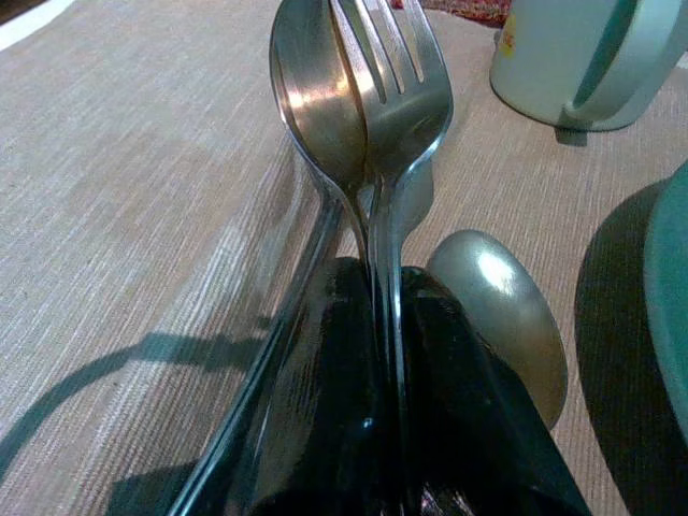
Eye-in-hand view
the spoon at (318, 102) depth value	120mm
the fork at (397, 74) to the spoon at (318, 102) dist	24mm
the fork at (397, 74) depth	122mm
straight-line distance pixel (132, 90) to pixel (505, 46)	173mm
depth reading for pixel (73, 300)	128mm
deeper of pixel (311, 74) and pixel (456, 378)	pixel (311, 74)
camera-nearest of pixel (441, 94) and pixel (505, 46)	pixel (441, 94)
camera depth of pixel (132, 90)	204mm
